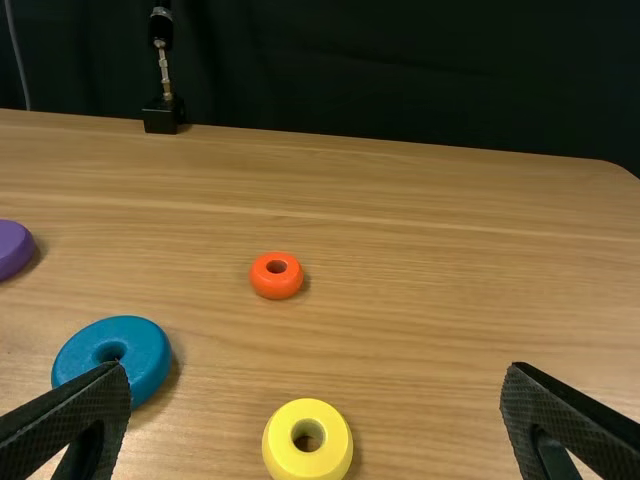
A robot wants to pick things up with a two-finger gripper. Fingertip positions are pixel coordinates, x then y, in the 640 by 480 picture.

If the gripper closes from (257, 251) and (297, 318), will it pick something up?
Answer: Yes

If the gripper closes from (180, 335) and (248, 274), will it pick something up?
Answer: No

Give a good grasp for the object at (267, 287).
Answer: [[237, 281], [314, 283]]

